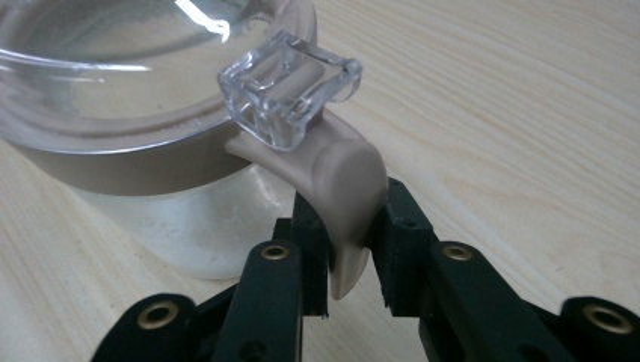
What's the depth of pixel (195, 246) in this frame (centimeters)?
13.3 cm
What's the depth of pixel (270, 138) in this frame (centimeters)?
7.8 cm
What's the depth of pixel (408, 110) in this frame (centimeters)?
18.7 cm
